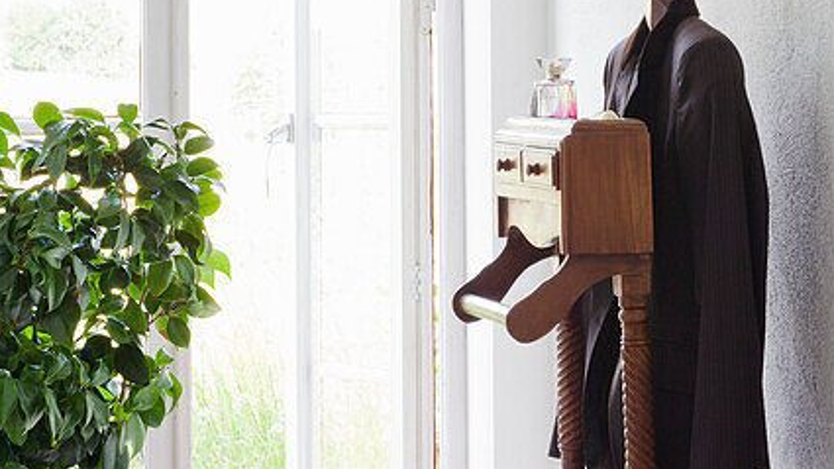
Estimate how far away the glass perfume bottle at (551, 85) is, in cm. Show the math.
Opposite edges: (554, 57), (554, 120)
Physical size: about 9.6 cm
Size in the image = 120 - 57 = 63 px
Focal length: about 2150 px
Distance from the camera = focal length * physical size / size in the image = 2150 * 9.6 / 63 = 327.6 cm
